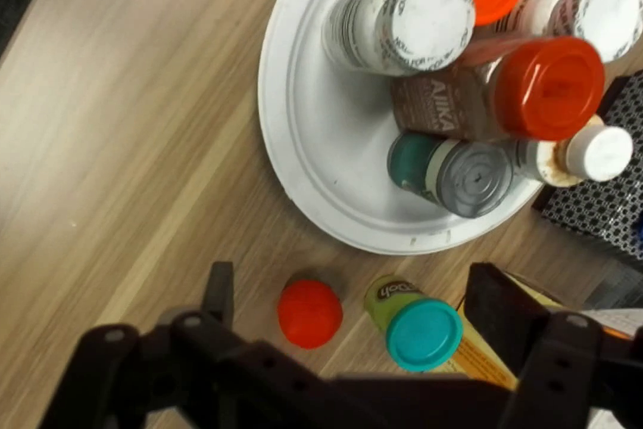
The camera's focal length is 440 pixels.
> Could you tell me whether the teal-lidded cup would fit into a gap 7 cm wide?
Yes.
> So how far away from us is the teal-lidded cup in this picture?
Around 27.4 cm.
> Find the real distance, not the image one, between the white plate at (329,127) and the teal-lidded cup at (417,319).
It comes to 13.3 cm.
